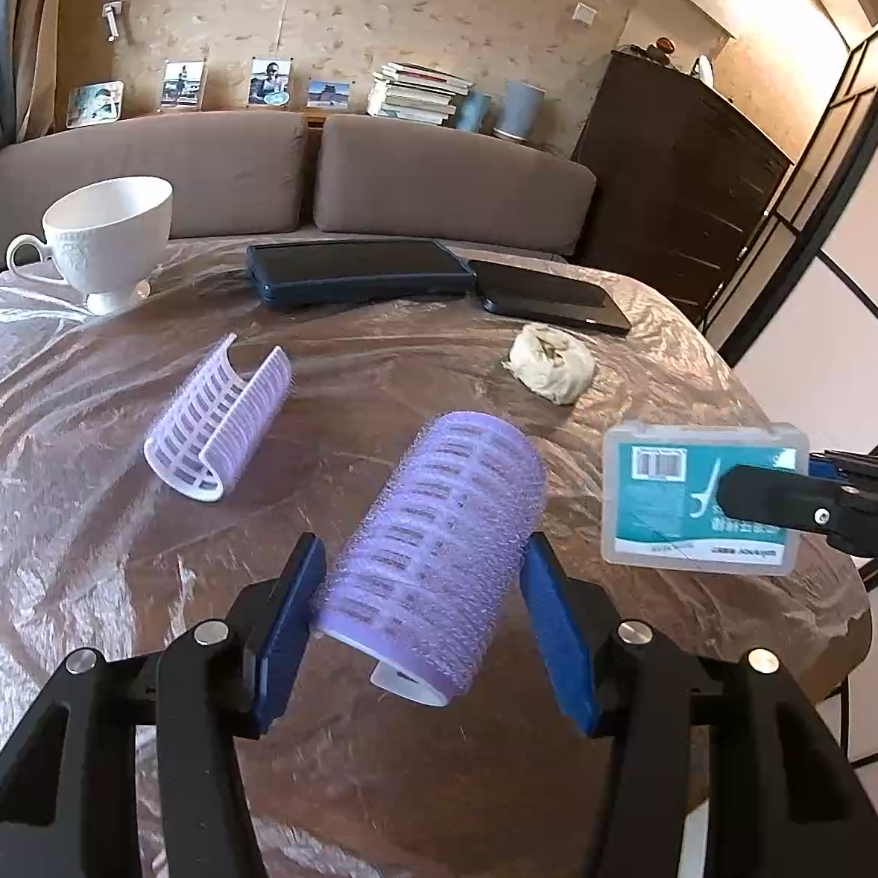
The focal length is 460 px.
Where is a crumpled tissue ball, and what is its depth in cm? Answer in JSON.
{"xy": [551, 364], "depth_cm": 25.5}
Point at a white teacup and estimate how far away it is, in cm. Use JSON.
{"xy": [106, 238], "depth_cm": 18.0}
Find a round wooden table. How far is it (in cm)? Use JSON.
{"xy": [52, 623], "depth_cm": 11.9}
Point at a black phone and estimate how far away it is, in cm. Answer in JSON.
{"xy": [545, 303], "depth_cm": 33.4}
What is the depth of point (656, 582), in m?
0.198
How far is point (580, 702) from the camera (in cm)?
6.3
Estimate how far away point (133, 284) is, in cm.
22.5
